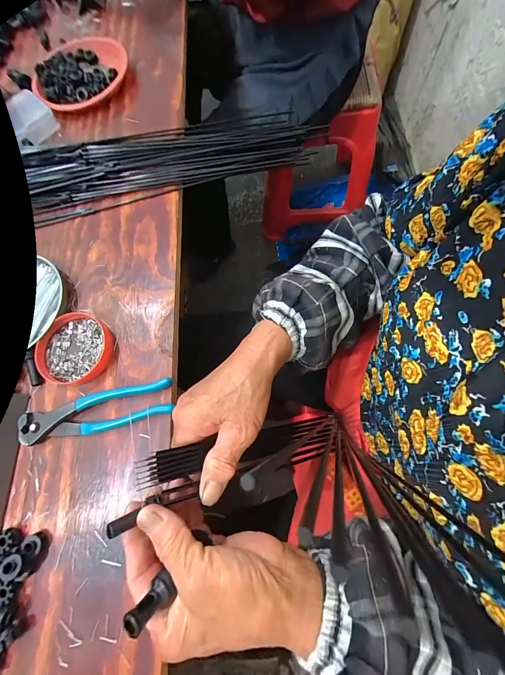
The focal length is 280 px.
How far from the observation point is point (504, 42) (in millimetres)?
695

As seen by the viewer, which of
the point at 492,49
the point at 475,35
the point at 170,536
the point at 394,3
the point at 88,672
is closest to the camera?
the point at 170,536

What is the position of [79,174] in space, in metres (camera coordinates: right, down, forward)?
(-0.237, -0.224, 0.382)

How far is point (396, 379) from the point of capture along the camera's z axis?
226 millimetres

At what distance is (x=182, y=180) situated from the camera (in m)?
0.38

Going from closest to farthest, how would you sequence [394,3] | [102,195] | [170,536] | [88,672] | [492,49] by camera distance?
[170,536]
[88,672]
[102,195]
[492,49]
[394,3]

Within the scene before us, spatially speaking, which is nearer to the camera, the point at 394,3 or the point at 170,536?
the point at 170,536

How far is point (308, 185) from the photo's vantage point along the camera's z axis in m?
1.20

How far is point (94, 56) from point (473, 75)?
1.06 m

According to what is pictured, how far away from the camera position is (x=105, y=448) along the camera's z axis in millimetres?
296

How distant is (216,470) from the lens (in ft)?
0.71

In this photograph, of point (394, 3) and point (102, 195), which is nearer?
point (102, 195)

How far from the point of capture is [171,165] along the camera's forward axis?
381 mm

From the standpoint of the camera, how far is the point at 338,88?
59.9cm

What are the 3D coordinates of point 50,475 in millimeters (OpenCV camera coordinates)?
(-210, 142, 292)

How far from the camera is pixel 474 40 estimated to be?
34.75 inches

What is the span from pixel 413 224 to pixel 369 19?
2.001 feet

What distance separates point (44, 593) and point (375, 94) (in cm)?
111.1

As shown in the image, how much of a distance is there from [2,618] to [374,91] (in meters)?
1.14

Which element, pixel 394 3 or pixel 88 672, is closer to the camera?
pixel 88 672

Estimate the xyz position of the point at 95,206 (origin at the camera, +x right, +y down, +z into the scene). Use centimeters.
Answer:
(-21.5, -18.2, 38.3)

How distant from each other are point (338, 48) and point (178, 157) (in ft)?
1.40
